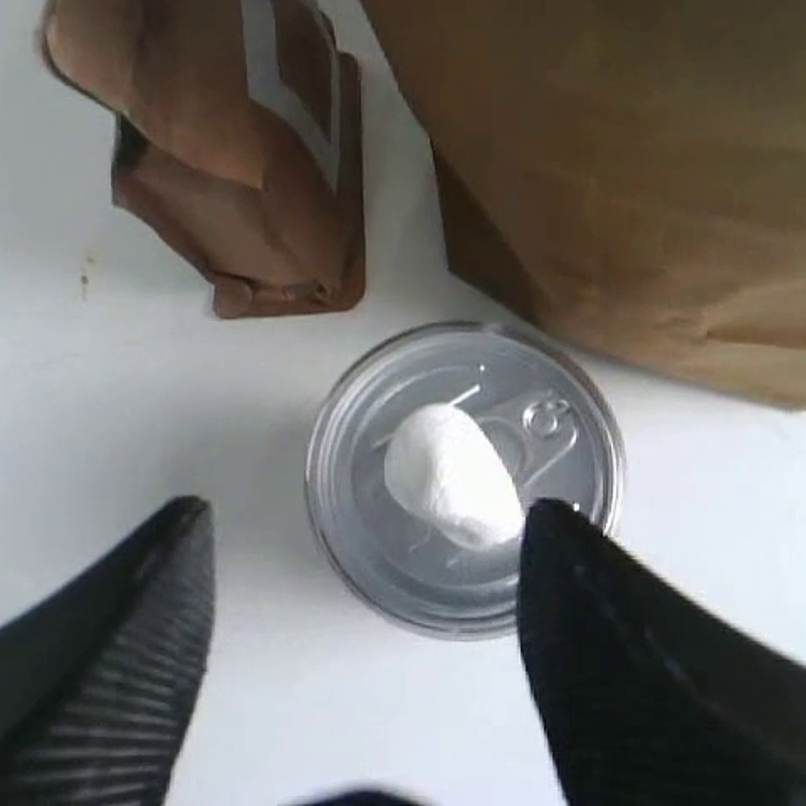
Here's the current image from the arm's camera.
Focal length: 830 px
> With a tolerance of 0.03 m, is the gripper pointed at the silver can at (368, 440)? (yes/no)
Yes
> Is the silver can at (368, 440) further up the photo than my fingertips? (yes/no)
Yes
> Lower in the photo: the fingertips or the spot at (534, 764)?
The spot at (534, 764)
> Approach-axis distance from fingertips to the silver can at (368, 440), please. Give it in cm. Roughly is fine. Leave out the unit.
8
